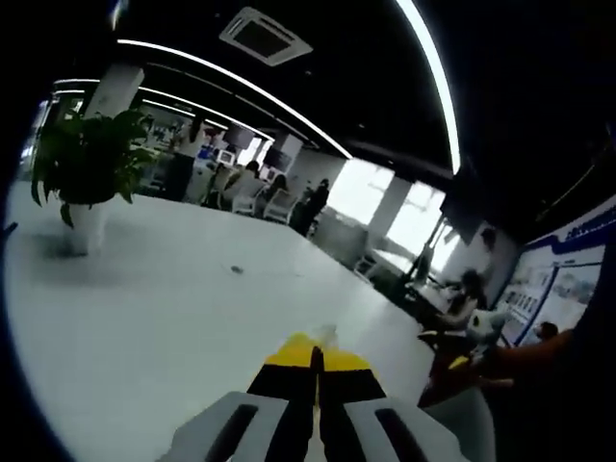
As for point 378,170 and point 322,159, the farther away is point 322,159.
Along the optical axis, point 431,95 is offset behind point 441,309 by 0.9 metres.
The range from the camera to point 392,186 is 4.9 metres.
Given point 306,288 and point 271,205, the farther one from the lens is point 271,205.
The 3D distance between point 378,170 and point 306,288 comes to 5.3 metres.
